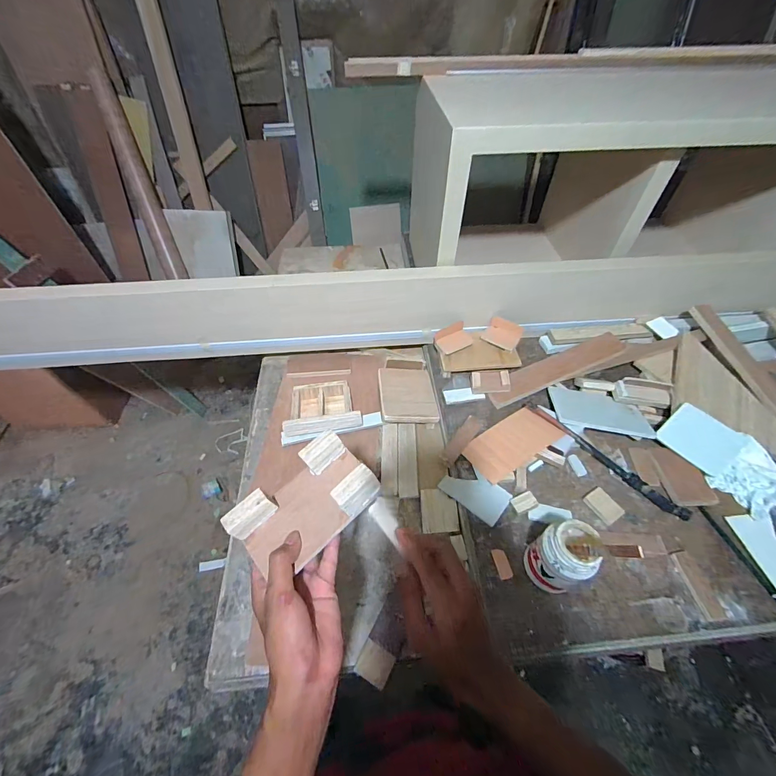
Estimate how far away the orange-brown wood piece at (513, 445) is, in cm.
71.8
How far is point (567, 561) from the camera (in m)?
0.51
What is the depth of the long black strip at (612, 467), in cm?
69.3
